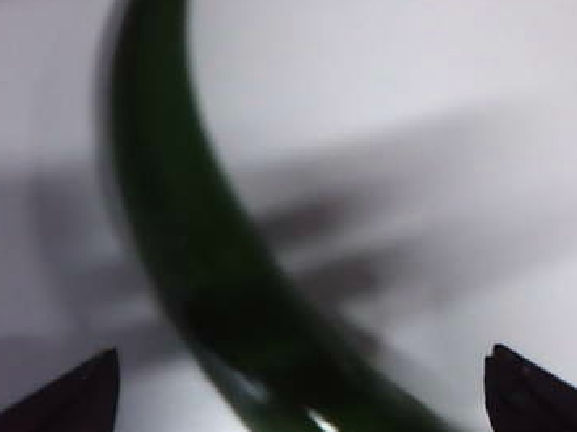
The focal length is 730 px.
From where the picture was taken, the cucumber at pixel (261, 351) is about 14 centimeters away.
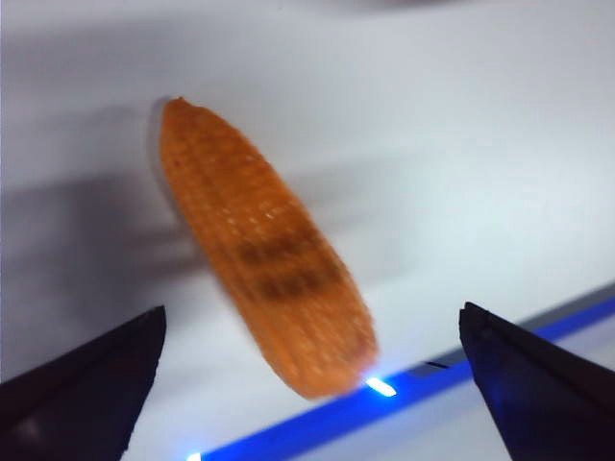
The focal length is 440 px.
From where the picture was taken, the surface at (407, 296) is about 24 centimeters away.
